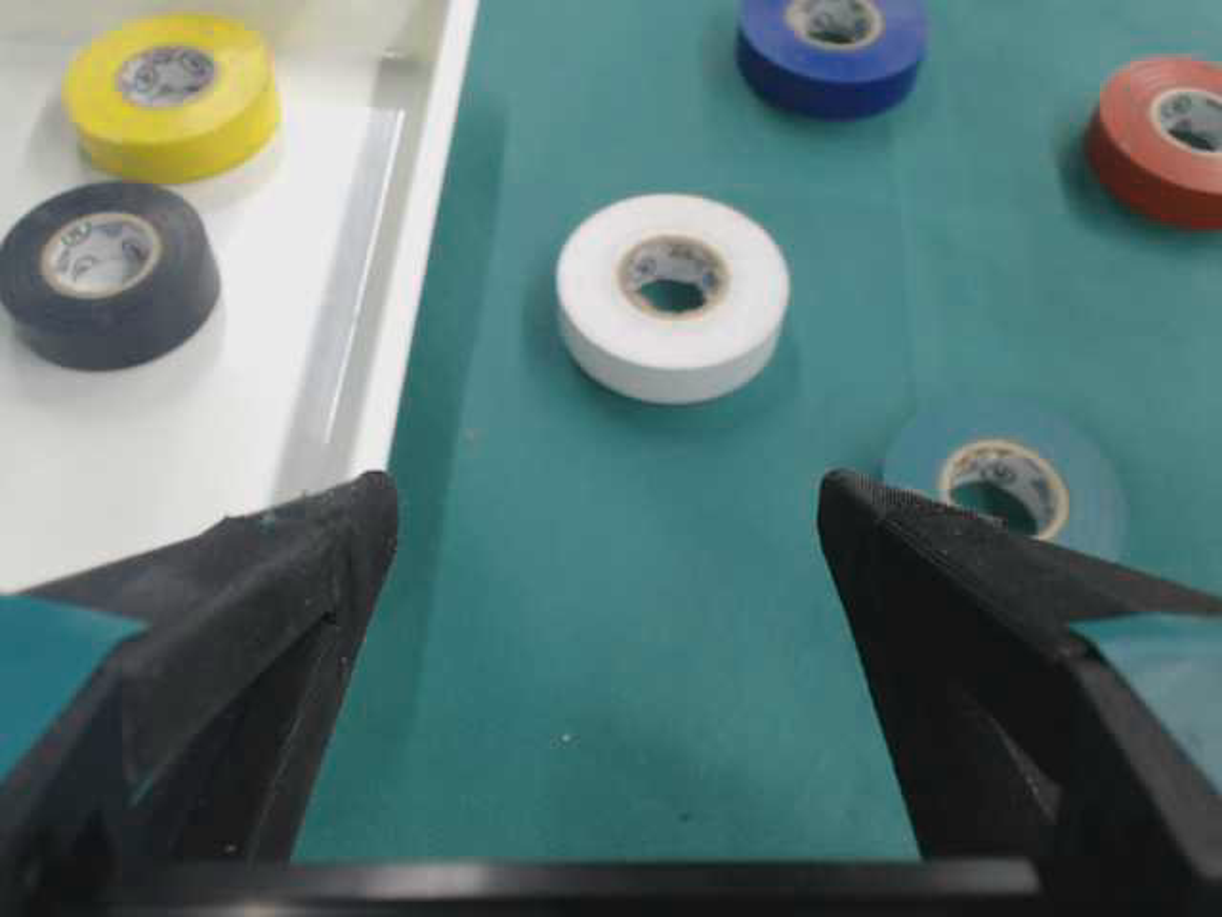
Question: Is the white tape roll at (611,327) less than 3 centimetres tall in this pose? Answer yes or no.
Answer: yes

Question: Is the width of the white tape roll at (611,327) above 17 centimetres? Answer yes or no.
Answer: no

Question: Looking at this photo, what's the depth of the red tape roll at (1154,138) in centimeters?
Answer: approx. 44.3 centimetres

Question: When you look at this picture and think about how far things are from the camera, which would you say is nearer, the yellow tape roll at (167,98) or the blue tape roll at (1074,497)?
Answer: the blue tape roll

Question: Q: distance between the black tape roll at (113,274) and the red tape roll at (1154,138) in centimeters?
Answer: approx. 37.2 centimetres

